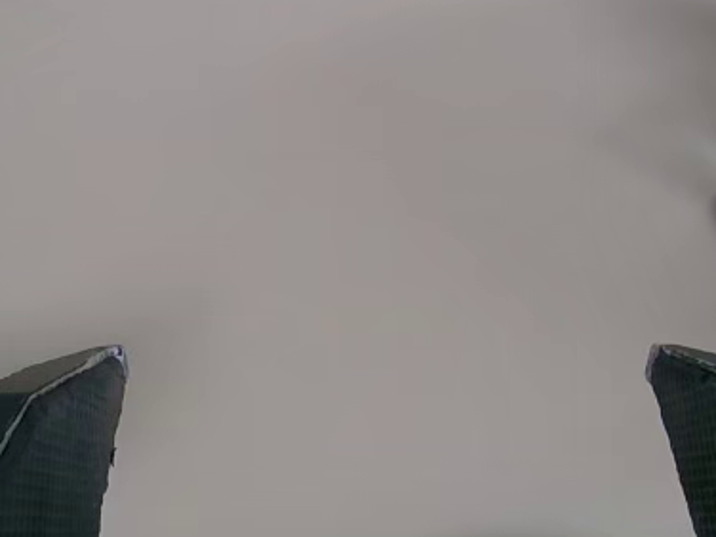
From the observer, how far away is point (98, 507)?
0.086 metres

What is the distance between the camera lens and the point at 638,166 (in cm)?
30.5

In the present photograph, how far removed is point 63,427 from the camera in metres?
0.078

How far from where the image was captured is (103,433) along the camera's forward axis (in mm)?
90

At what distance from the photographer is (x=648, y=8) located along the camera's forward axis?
0.362 m

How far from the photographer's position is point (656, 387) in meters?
0.103

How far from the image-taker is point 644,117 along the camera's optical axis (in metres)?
0.321

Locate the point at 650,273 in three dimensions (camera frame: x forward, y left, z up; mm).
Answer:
(277, -106, -2)

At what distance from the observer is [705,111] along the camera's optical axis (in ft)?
1.096

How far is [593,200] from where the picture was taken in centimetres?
28.7
